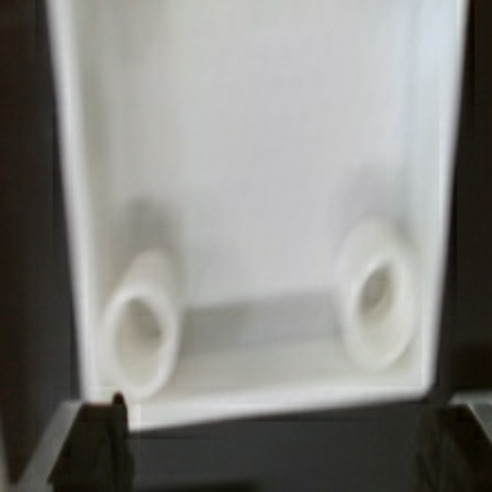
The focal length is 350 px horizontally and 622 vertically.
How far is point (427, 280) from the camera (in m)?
0.195
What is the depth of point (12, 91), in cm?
16.4
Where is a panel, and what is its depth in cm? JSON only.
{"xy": [264, 176], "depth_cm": 18.4}
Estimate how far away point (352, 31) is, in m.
0.174
